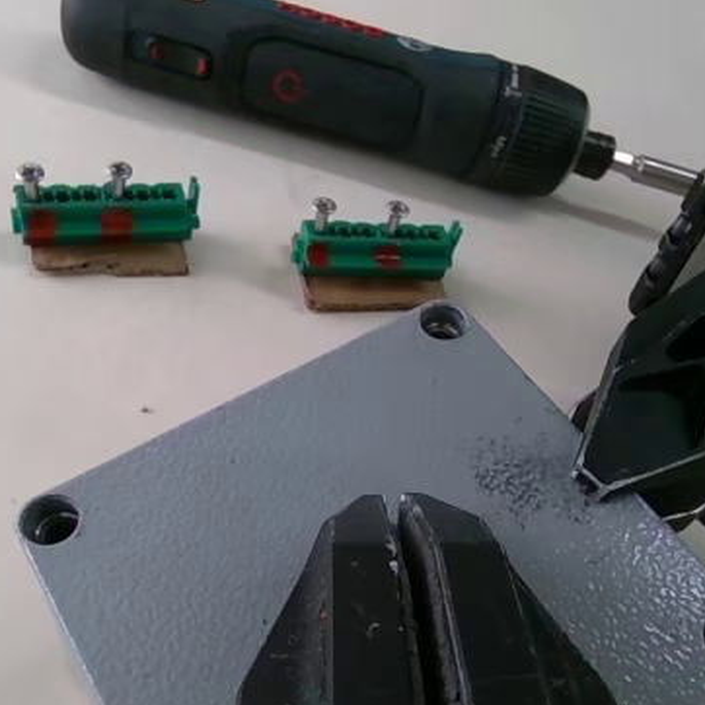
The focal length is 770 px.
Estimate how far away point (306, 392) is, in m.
0.12
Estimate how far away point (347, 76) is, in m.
0.24
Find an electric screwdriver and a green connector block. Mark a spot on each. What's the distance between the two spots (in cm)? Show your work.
Electric screwdriver: at (485, 121), depth ≈ 24.4 cm
Green connector block: at (351, 250), depth ≈ 21.7 cm
Difference across the image ≈ 6.6 cm
Depth difference = 24.4 − 21.7 = 2.7 cm
Total distance = √(difference across the image² + depth difference²) = √(6.6² + 2.7²) = 7.1 cm
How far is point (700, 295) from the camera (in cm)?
12.8
